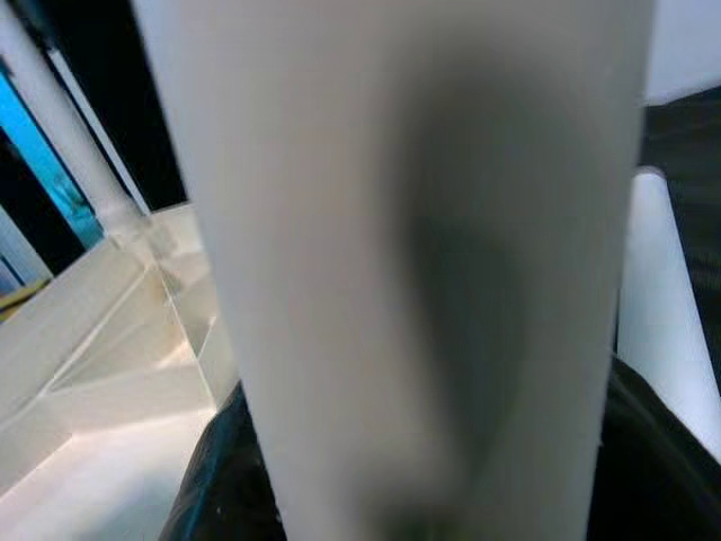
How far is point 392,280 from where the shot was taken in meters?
0.048

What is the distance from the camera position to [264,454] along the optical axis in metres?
0.061

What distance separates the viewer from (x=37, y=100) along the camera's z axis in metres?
0.446

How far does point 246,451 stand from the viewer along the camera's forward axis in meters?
0.063

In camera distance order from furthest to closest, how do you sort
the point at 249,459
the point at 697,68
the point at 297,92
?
1. the point at 697,68
2. the point at 249,459
3. the point at 297,92

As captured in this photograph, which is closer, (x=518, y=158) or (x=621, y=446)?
(x=518, y=158)

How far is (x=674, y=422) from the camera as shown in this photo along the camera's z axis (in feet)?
0.215

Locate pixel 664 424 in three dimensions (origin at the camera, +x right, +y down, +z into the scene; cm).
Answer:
(4.3, 2.2, 6.4)

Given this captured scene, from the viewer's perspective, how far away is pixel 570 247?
4.7 cm

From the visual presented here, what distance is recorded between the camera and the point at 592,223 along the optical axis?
0.154 feet

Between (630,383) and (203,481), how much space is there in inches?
2.49

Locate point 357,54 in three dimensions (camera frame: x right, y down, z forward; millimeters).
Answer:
(0, -19, 41)

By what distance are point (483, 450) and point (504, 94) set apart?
4.1cm

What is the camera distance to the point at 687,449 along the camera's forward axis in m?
0.062

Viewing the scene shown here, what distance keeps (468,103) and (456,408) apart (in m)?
0.034

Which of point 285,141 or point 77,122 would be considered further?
point 77,122

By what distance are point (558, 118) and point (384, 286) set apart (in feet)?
0.077

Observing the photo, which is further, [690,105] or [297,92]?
[690,105]

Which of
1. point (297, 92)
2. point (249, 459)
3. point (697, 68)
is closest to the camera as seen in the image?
point (297, 92)

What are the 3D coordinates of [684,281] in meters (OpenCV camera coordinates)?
(0.195, 0.009, 0.274)

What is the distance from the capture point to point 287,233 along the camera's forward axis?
47 mm
